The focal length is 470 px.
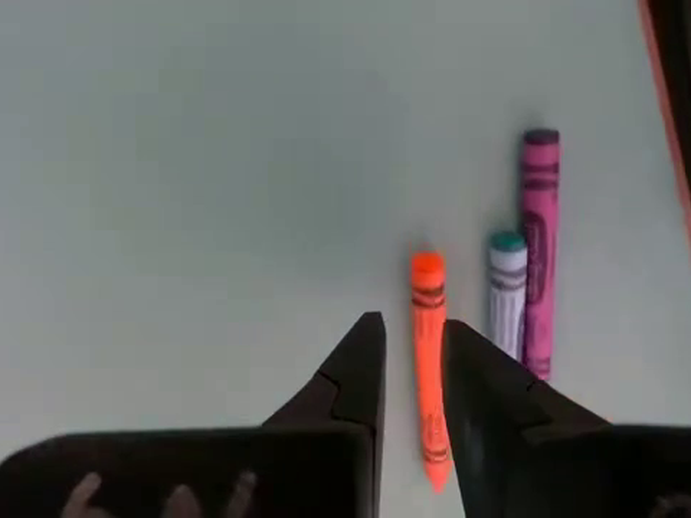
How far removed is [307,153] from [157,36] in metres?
0.039

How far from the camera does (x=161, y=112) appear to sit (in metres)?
0.104

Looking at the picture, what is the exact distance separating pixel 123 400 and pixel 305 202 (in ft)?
0.261

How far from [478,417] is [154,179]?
87 millimetres

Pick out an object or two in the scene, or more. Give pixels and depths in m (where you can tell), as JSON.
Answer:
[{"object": "purple crayon", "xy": [537, 246], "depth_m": 0.137}, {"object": "orange crayon", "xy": [429, 359]}, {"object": "teal crayon", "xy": [507, 294], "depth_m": 0.141}]

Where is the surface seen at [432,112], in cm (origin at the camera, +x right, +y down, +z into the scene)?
(2.2, -3.6, 11.5)

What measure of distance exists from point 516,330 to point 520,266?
0.024 m

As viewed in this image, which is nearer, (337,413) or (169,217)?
(337,413)

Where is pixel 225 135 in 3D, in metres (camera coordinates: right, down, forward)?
(-0.027, -0.028, 0.109)

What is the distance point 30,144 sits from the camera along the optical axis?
0.102 meters

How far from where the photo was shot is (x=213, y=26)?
0.318 feet

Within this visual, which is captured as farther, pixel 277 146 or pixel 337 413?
pixel 277 146

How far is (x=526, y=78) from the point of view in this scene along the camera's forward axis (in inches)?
4.52

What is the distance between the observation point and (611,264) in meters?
0.150

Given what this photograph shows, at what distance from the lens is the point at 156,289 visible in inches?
4.89

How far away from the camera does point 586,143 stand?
0.419 feet

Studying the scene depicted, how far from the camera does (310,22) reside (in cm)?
9.9

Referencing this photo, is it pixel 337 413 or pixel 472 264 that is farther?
pixel 472 264
